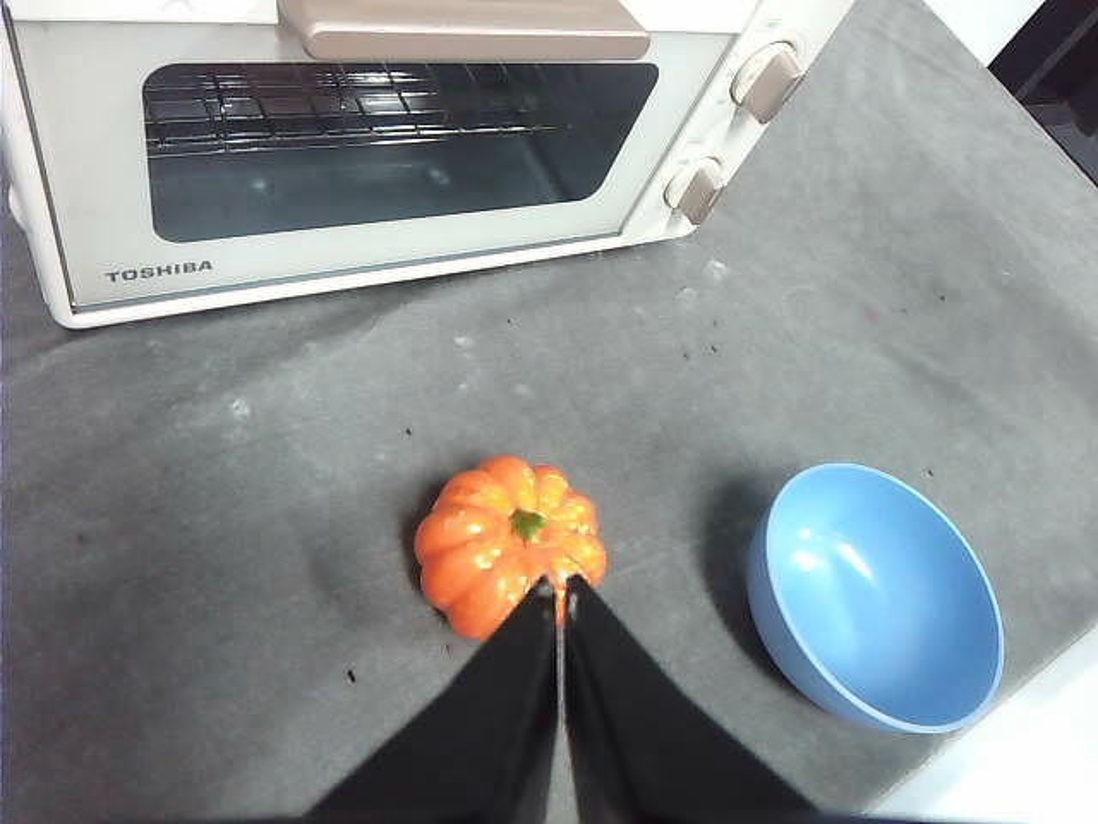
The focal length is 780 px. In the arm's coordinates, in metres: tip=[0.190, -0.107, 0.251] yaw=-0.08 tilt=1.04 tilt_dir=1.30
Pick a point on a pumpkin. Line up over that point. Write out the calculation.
Pumpkin: pixel (500, 541)
Going straight down, the gripper lands: below the picture
Gap right in the picture ≈ 0.029 m
Gap up in the picture ≈ 0.107 m
Picture right, in the arm's axes = (cos(yaw), sin(yaw)) = (cos(-0.08), sin(-0.08)) = (0.997, -0.080)
Picture up, in the arm's axes = (-sin(yaw), cos(yaw)) = (0.080, 0.997)
Move = gap right × picture right + gap up × picture up = 0.029 × (0.997, -0.080) + 0.107 × (0.080, 0.997) = (0.037, 0.104) m
New position = tip + move = (0.190, -0.107) + (0.037, 0.104) = (0.227, -0.003) m
Length of the move = √(0.037² + 0.104²) = 0.110 m
Lined up before the move (within 0.02 m)? 0.110 ≥ 0.02, so no
